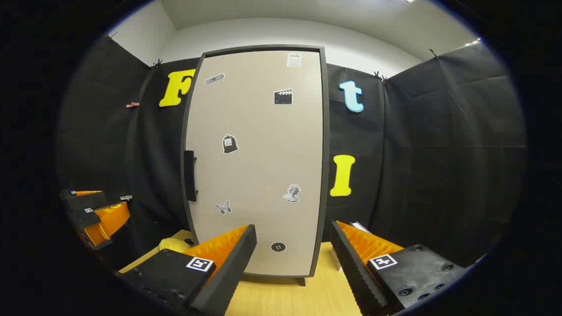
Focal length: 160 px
Prompt: depth from camera for pixel [208, 247]
Measure in centimeters. No need to be exact.
Response: 9 centimetres.

Prompt: Assess if pixel [179, 87] is at a larger distance from the camera than the cabinet at [257, 162].
Response: Yes.

Prompt: how far away is pixel [356, 56] from the camera in this shot
Measure in centimeters. No need to be exact.
Response: 99 centimetres.

Prompt: What's the straight distance from pixel [208, 247] over to the cabinet at [257, 162]? Measure in centimeters. No need to be exact.
Response: 29 centimetres.

Prompt: What is the true 3D distance from pixel [260, 102] to pixel [386, 175]? Measure in centimeters. No need to be exact.
Response: 97 centimetres.

Prompt: Please tell me whether pixel [386, 175] or pixel [205, 145] is farther from the camera.
Response: Pixel [386, 175].

Prompt: Has pixel [274, 167] got more than 51 centimetres of space between it and the camera?
Response: No.

